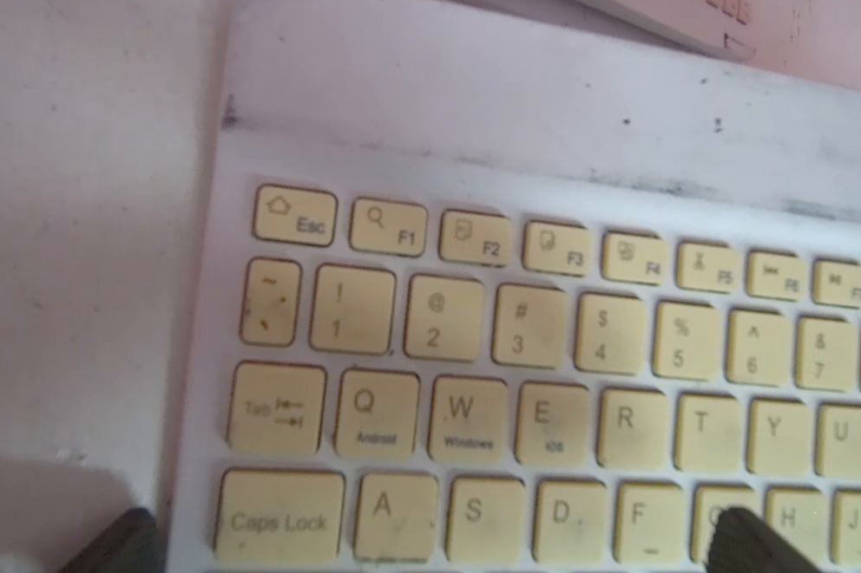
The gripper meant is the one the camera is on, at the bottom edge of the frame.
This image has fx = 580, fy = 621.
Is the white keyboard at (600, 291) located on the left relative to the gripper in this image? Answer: no
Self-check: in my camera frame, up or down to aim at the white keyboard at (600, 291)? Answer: up
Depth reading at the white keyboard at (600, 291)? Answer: around 0.12 meters
